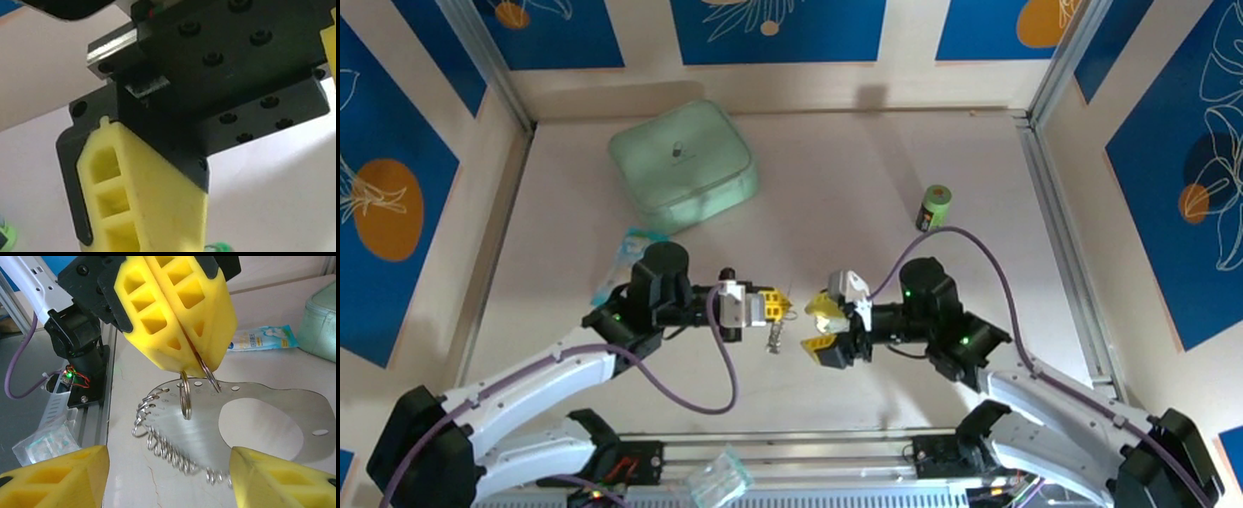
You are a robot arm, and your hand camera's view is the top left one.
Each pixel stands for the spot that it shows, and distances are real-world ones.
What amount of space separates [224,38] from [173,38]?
0.60 inches

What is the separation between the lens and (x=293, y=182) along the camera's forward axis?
0.400 meters

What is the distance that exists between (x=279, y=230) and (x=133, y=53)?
0.838ft

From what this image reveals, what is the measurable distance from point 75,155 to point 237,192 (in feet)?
0.939

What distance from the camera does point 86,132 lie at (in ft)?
0.485

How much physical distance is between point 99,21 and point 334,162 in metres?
0.419

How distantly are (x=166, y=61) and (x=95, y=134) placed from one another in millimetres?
32

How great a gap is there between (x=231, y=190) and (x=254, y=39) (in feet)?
0.933

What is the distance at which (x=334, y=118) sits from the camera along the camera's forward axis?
1.448 feet

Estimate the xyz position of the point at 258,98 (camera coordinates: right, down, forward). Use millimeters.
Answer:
(31, -9, 166)

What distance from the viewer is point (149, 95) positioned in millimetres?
167

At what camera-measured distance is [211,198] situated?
0.422 meters

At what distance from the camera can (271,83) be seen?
165 millimetres

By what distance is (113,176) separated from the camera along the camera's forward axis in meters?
0.148

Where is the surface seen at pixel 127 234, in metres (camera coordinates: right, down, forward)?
(-0.012, 0.032, 0.138)

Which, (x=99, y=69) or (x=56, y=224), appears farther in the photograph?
(x=56, y=224)

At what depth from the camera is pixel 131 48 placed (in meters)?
0.152

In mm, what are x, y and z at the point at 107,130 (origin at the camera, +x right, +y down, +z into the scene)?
(-18, 2, 143)

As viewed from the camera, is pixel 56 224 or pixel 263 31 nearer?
pixel 263 31

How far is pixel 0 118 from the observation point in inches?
30.94
